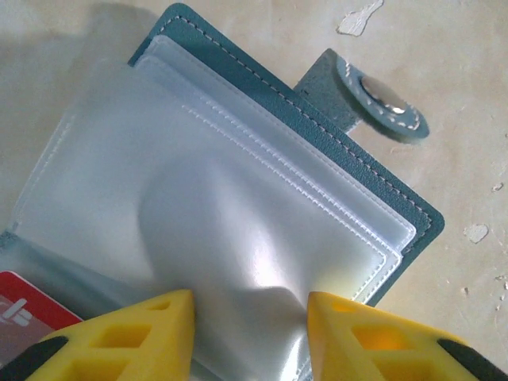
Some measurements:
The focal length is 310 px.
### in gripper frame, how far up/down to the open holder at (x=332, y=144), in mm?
up: 45

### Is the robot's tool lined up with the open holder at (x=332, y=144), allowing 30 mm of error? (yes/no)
no

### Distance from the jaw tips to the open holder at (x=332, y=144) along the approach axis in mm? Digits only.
20

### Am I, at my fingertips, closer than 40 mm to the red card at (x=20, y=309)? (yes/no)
no

